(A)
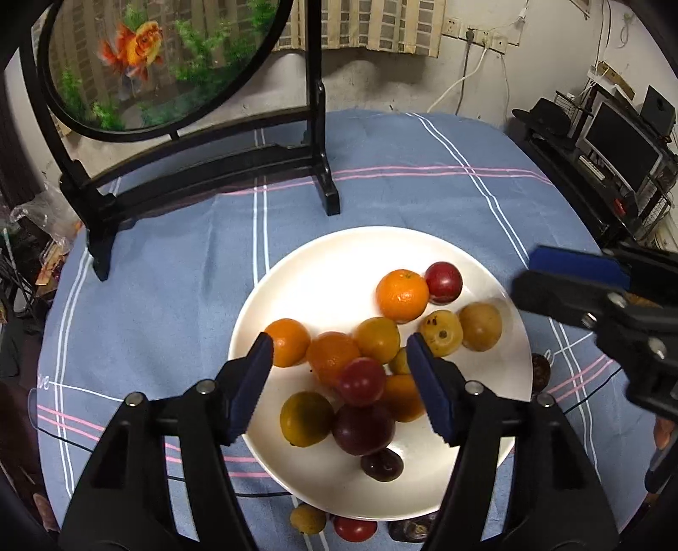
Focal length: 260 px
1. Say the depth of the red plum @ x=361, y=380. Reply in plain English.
Roughly 13.9 cm.
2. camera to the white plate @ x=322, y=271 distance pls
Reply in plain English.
About 24.1 cm from the camera.
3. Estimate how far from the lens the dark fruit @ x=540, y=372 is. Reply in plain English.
That's 18.0 cm.
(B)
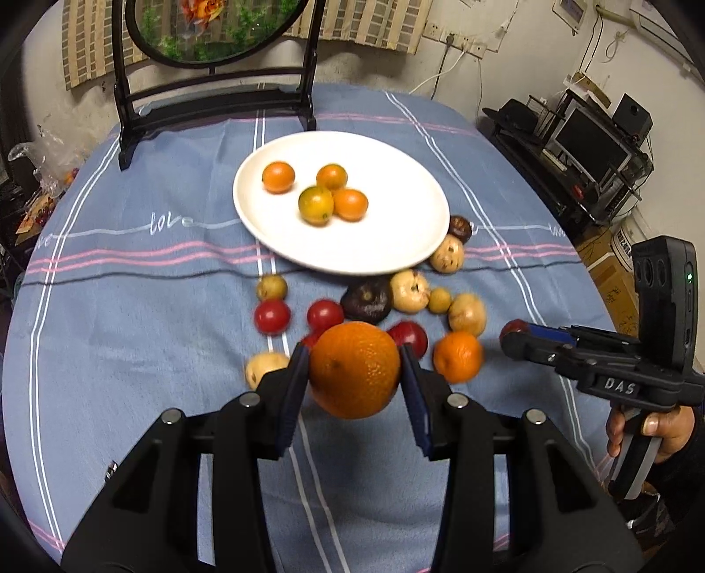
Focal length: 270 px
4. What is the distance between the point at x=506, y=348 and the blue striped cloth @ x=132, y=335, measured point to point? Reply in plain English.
That's roughly 31.0 cm.
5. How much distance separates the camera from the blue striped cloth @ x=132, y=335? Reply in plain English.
I'd say 18.5 cm.
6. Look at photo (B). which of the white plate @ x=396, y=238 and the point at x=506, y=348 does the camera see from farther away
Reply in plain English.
the white plate @ x=396, y=238
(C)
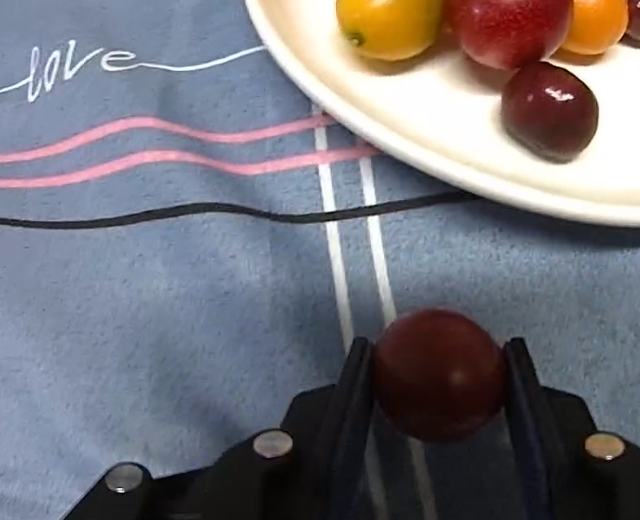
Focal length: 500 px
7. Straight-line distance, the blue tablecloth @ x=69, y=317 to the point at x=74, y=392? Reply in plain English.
Just about 2.5 cm.
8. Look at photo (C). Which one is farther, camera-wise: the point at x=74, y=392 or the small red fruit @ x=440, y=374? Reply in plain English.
Probably the point at x=74, y=392.
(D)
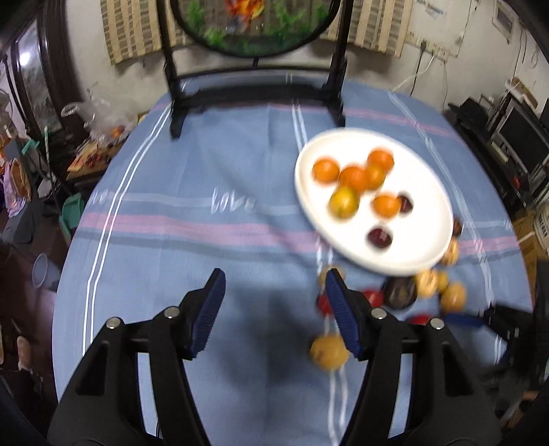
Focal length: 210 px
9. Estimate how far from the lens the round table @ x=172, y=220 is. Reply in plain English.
Depth: 25.8 cm.
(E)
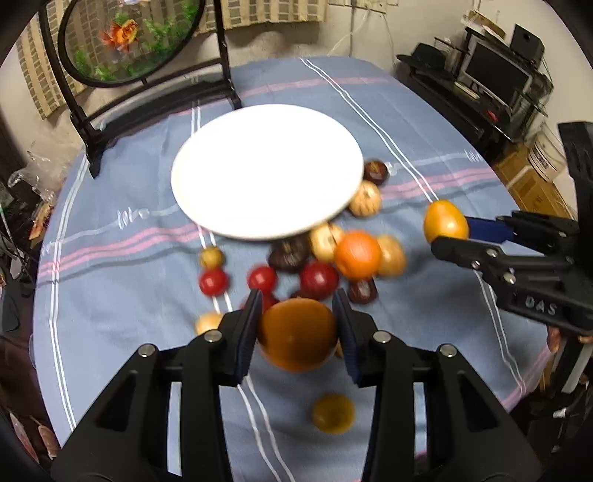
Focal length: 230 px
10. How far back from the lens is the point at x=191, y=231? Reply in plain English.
I'd say 26.1 cm.
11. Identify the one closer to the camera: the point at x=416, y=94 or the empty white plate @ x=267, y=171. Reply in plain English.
I'd say the empty white plate @ x=267, y=171.
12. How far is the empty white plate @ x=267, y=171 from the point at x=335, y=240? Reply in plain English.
Around 14.2 cm, point to point.
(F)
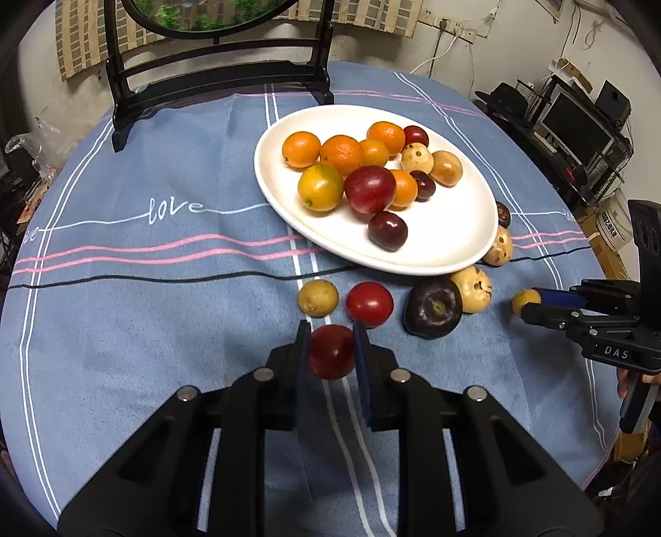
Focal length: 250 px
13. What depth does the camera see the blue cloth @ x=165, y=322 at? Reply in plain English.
Close to 15.1 cm.
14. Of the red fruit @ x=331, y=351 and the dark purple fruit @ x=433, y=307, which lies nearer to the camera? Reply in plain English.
The red fruit sits closer.
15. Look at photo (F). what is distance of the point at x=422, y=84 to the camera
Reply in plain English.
Maybe 46.1 cm.
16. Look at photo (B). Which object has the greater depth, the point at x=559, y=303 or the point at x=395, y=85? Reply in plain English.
Farther: the point at x=395, y=85
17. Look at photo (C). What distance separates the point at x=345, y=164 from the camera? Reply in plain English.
Around 16.2 cm.
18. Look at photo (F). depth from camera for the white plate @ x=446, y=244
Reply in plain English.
It's roughly 22.0 cm from the lens.
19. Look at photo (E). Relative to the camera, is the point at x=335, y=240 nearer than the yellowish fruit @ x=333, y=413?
Nope
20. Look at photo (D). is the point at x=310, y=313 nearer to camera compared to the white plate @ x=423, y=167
Yep
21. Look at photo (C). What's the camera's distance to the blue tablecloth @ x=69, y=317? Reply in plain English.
About 15.4 cm from the camera.
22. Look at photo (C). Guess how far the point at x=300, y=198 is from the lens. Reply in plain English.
That's 16.3 cm.
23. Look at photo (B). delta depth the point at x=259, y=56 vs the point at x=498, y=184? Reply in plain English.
The gap is 31.3 cm.
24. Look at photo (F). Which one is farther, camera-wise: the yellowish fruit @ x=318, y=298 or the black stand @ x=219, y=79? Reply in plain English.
I'd go with the black stand.
